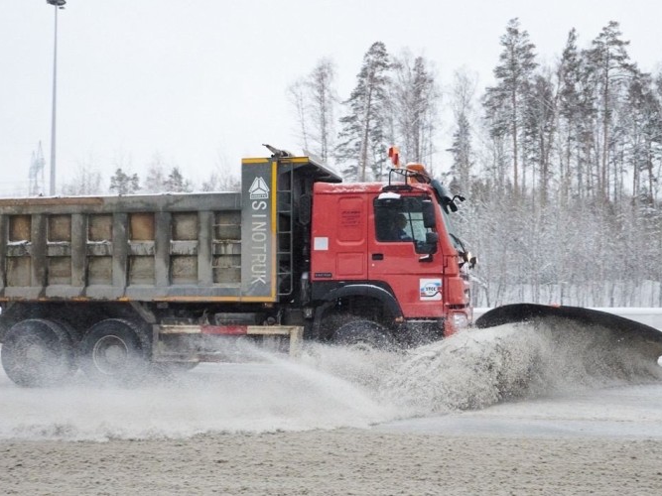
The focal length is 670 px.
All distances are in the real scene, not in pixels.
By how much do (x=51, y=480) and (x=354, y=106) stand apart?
31.3 metres

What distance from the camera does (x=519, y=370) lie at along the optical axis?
7432 millimetres

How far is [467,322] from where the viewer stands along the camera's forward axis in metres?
8.67

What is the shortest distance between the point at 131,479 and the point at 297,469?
113cm

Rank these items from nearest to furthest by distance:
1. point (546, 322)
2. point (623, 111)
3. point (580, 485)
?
point (580, 485) → point (546, 322) → point (623, 111)

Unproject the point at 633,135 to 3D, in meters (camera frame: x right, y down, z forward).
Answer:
(17.90, -6.67, 38.72)

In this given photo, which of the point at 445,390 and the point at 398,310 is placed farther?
the point at 398,310

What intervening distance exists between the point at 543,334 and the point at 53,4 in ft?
68.9

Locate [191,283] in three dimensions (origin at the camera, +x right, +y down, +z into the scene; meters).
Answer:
(-1.85, 0.47, 8.96)

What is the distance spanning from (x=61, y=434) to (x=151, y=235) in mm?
3579

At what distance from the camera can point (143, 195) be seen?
9.14 m

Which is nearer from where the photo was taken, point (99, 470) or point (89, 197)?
point (99, 470)

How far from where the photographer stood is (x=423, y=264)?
840 cm

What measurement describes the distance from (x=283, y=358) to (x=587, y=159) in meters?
32.1

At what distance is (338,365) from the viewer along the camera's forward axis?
26.7 ft

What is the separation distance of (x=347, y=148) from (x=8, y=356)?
26.3m

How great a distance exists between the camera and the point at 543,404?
7.23 metres

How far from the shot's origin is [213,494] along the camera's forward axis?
4302 mm

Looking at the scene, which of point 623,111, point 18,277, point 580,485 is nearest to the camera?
point 580,485

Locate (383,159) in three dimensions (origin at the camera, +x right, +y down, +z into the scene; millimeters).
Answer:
(2659, -4476, 33626)

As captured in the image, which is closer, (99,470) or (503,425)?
(99,470)

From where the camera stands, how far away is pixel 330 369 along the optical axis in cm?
813

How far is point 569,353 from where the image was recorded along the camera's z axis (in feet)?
27.1
